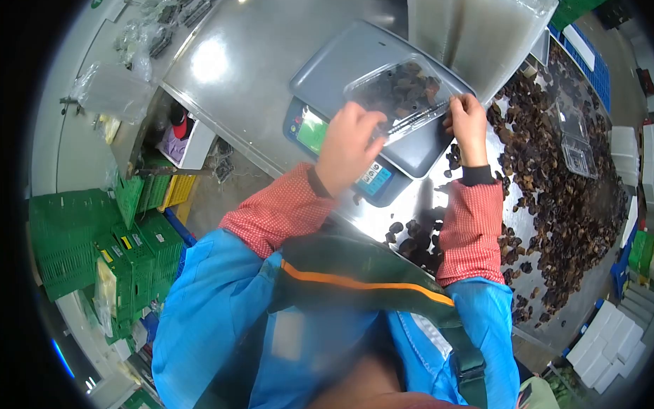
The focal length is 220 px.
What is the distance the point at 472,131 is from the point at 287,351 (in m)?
0.36

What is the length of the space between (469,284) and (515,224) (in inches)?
14.26

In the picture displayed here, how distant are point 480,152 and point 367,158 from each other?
0.594 feet

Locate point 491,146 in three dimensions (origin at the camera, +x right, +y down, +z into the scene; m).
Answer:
(0.435, -0.156, 0.440)

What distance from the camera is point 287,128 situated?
49.3 cm

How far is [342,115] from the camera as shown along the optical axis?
0.30 metres

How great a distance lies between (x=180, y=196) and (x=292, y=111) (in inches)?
53.49

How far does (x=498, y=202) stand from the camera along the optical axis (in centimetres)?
25.2

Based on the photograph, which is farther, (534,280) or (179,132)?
(179,132)

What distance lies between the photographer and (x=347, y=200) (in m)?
0.54

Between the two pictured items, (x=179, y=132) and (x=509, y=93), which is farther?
(x=179, y=132)

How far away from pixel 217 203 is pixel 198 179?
0.851 feet

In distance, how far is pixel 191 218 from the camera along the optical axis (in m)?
1.46

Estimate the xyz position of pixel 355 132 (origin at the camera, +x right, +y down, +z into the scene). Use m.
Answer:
(0.039, -0.101, 0.291)

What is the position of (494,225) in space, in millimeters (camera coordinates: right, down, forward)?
(254, 34, 258)

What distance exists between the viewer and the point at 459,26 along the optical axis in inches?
9.40

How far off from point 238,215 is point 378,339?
253mm

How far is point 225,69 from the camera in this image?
550 mm

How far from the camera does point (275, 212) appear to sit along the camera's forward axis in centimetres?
30.3

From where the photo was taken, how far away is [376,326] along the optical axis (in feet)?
0.60
